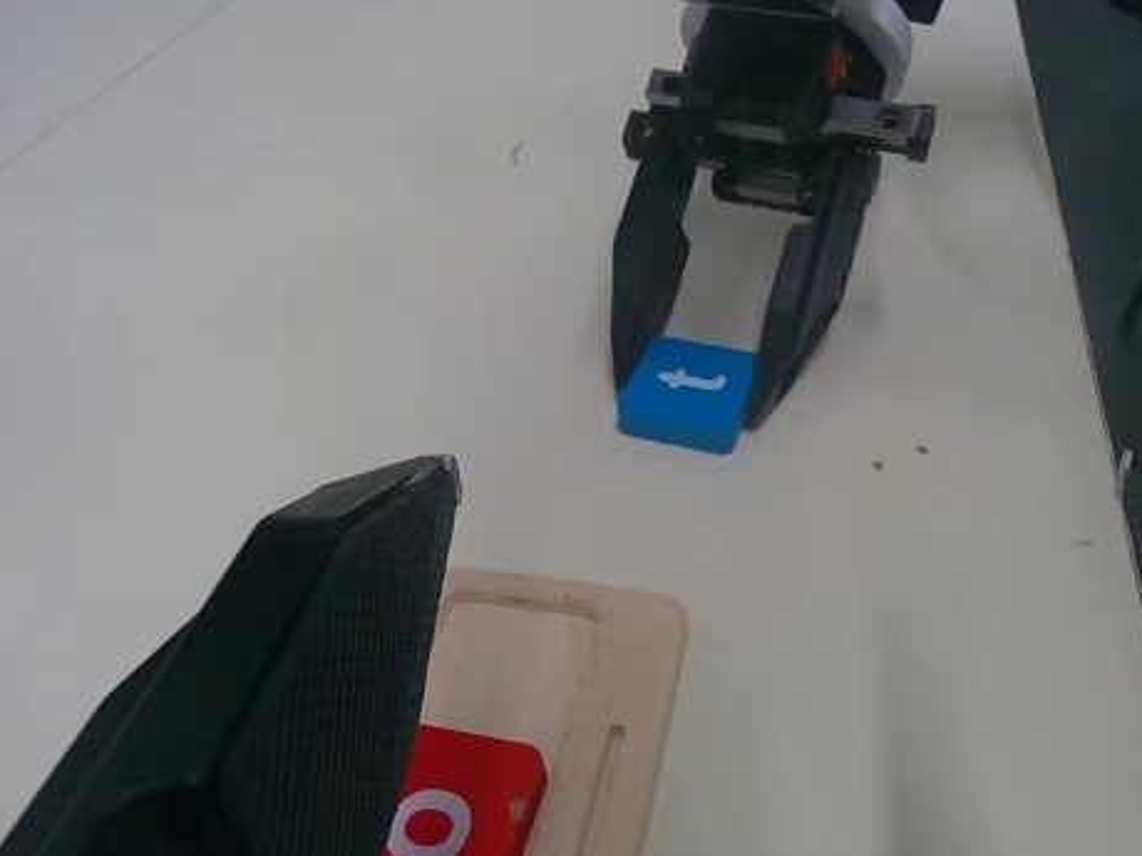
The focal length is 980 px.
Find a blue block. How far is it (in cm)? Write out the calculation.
Location: (688, 393)
Edges: (628, 380), (745, 406)
Span in pixels = sqrt((745 - 628)^2 + (406 - 380)^2) = 120 px
Actual span ≈ 3.1 cm
Depth = focal length * actual span / span in pixels = 980 * 3.1 / 120 = 25.3 cm
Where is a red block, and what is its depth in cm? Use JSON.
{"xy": [472, 790], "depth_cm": 17.1}
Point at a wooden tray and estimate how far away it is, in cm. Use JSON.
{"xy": [554, 666], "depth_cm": 19.5}
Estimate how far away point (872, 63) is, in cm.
25.7
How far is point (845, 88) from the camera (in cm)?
25.5
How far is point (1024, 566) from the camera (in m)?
0.214
